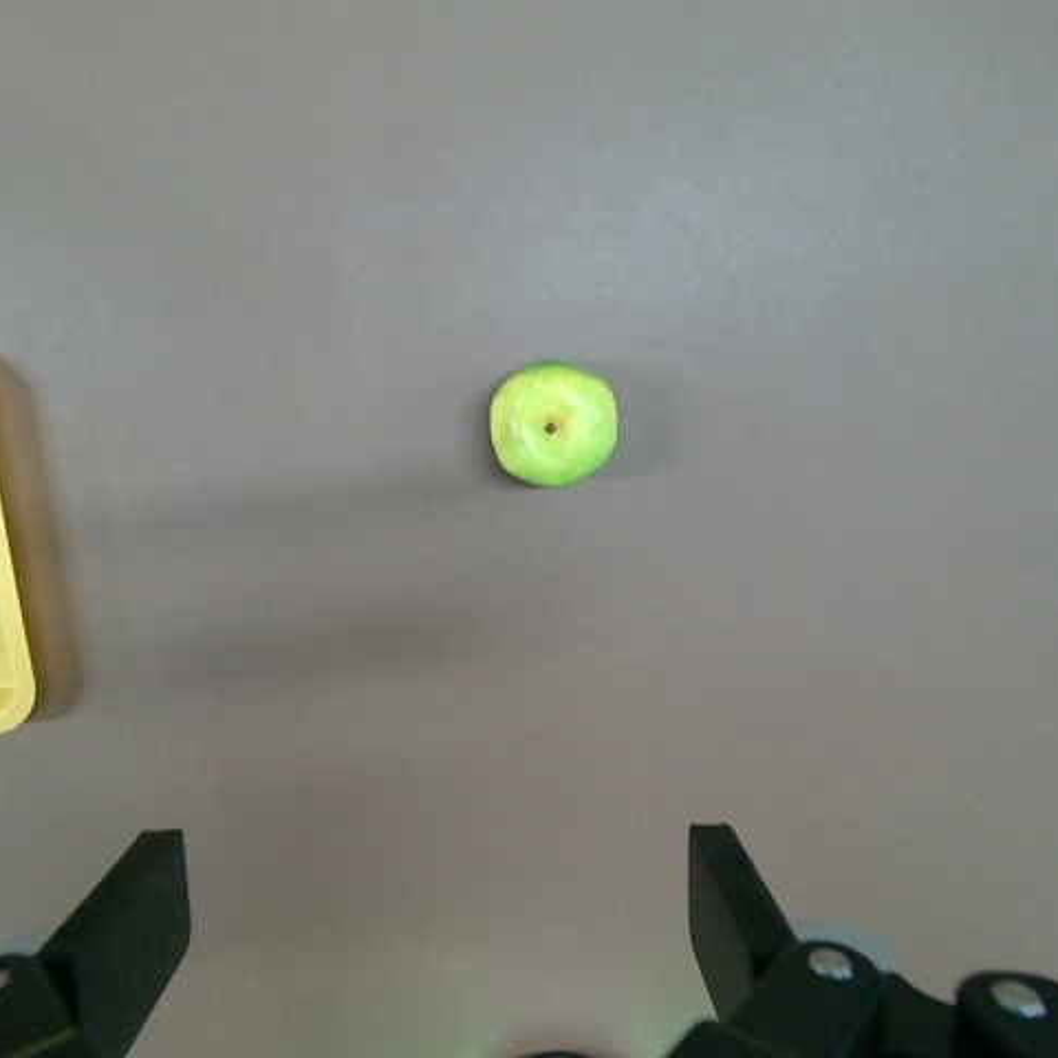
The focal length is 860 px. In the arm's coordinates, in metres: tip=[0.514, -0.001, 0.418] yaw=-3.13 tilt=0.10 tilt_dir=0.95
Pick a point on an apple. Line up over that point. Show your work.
Apple: at (549, 413)
Where the gripper would land: (509, 499)
Error right in the picture ≈ 0.026 m
Error up in the picture ≈ 0.062 m
Picture right, in the arm's axes = (cos(yaw), sin(yaw)) = (cos(-3.13), sin(-3.13)) = (-1.000, -0.012)
Picture up, in the arm's axes = (-sin(yaw), cos(yaw)) = (0.012, -1.000)
Move = error right × picture right + error up × picture up = 0.026 × (-1.000, -0.012) + 0.062 × (0.012, -1.000) = (-0.025, -0.062) m
Target = tip + move = (0.514, -0.001) + (-0.025, -0.062) = (0.489, -0.063) m
Length of the move = √((-0.025)² + (-0.062)²) = 0.067 m
Lined up already (within 0.02 m)? 0.067 ≥ 0.02, so no
